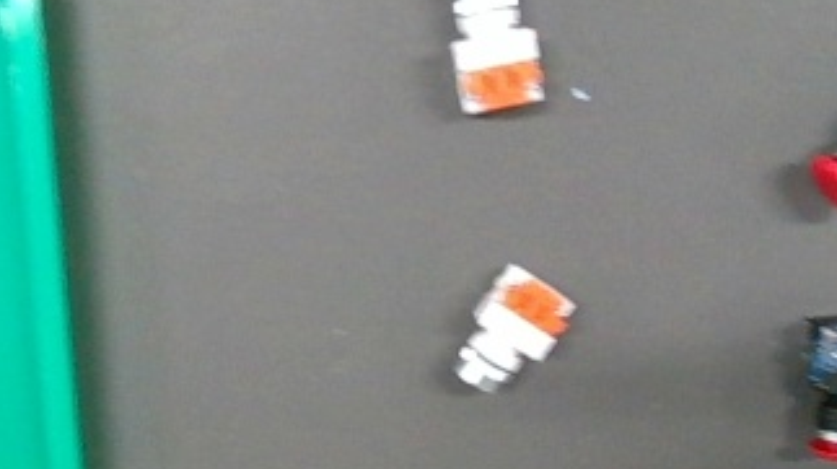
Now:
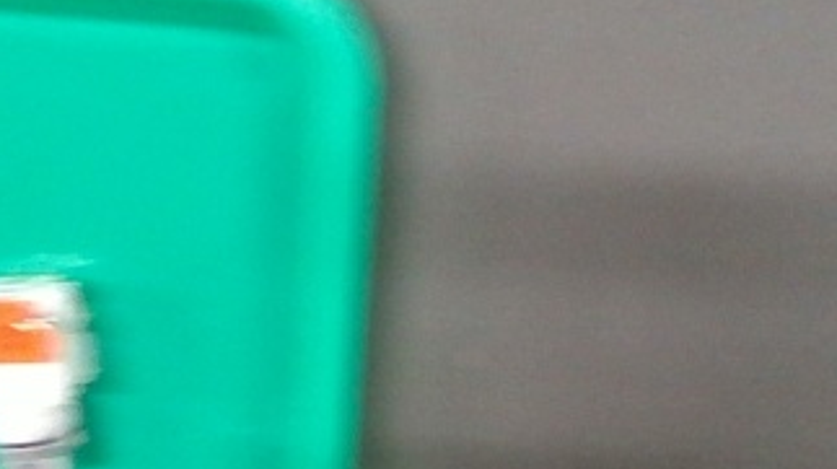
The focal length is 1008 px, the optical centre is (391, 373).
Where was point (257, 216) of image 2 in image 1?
out of view
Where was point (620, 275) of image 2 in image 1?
[223, 111]
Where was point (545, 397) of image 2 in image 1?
[192, 196]
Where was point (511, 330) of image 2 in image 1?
[163, 153]
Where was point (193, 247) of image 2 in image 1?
out of view
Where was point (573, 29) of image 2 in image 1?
out of view
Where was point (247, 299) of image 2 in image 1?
out of view
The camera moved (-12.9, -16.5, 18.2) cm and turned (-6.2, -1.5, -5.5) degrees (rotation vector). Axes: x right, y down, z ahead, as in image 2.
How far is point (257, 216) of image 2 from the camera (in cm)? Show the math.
Match in image 1: out of view, so can't triangulate
Depth ≈ 31.3 cm
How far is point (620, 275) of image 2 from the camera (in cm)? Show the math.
Match in image 1: (223, 111)
Lens distortion: small
Corrected for the turn = (223, 111) rotated by (6.2, 1.5, 5.5) degrees = (276, -22)
Disparity in x = 276 - 620 = -344 px
Pixels from centre = 276 - 391 = -115 px
Depth = (focal length * move right - pixels from centre * move ahead) / disparity = (1008 * (-12.9) - (-115) * 18.2) / (-344) = (-13003.2 - (-2093)) / (-344) = -10910.2 / (-344) = 31.7 cm
